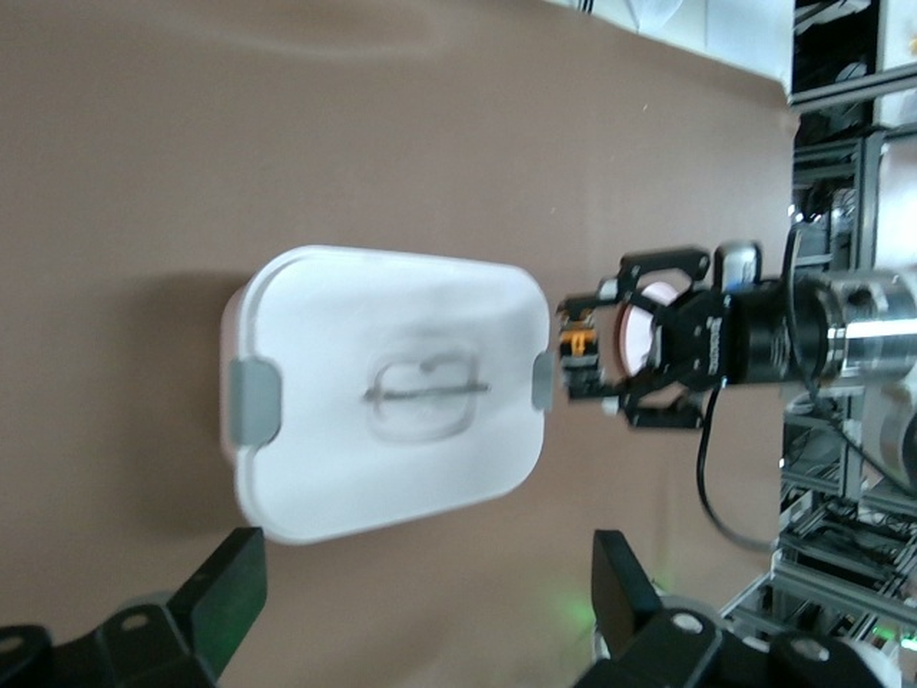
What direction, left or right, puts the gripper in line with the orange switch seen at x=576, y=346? Right
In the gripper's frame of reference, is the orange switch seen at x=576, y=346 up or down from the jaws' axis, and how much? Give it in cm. Up 4.0 cm
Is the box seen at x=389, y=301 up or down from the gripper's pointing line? Up
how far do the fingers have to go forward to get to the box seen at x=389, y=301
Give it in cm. Approx. 31.6 cm
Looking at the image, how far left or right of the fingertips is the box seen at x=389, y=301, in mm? Left 53 mm
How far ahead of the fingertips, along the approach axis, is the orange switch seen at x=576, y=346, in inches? Approx. 11.4 in
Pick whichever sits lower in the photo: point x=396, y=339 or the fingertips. The fingertips
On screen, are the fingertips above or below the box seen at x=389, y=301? Below
